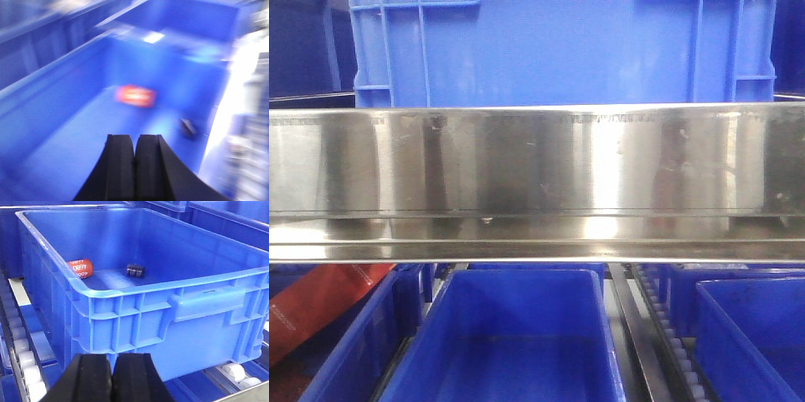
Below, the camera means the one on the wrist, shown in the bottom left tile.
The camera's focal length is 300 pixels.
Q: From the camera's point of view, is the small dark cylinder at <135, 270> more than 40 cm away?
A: yes
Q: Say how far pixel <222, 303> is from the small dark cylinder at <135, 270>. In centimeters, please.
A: 39.0 cm or so.
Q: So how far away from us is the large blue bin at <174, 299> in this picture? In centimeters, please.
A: 34.3 cm, roughly.
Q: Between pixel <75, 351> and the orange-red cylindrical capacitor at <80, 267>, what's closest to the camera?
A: Pixel <75, 351>.
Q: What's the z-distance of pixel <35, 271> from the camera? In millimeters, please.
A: Somewhere near 515 mm.
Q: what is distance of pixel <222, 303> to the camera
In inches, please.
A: 14.9 in or so.
